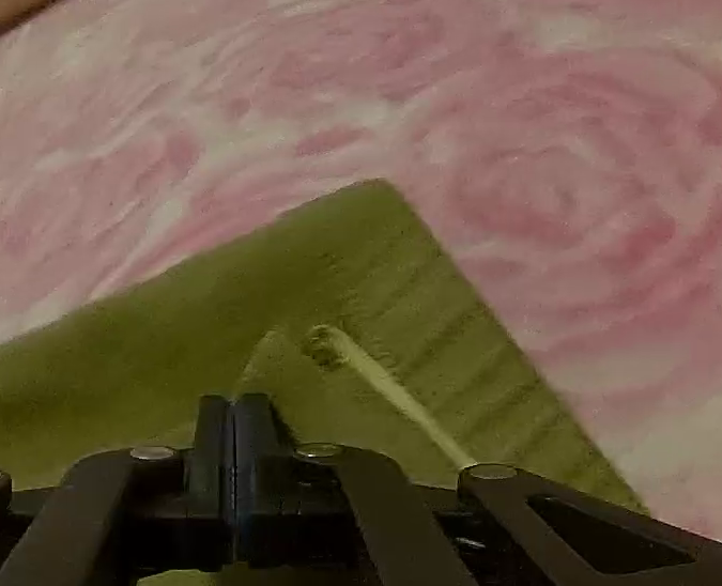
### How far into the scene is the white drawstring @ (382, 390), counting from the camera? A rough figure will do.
About 13cm.

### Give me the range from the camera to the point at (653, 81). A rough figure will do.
About 22cm.

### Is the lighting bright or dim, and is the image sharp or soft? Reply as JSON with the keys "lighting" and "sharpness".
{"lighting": "dim", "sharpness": "soft"}

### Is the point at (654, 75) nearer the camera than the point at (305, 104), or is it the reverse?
The point at (654, 75).

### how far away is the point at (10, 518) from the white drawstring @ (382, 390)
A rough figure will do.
About 7cm.

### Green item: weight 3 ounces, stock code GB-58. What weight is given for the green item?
3 ounces

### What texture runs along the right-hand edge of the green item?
parallel ridges or folds

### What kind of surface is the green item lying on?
It is lying on a pink and whitish surface with a rose-like swirl pattern.

